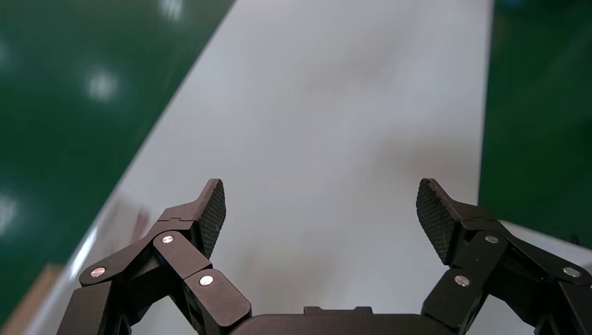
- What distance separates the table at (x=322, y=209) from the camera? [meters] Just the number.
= 0.463
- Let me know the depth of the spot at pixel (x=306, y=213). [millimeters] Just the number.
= 459
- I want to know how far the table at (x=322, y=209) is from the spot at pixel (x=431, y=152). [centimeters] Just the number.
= 22.0
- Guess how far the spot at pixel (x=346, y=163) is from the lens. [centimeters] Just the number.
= 49.6
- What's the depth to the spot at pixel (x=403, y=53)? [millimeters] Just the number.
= 582
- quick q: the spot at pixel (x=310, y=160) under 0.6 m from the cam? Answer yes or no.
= yes
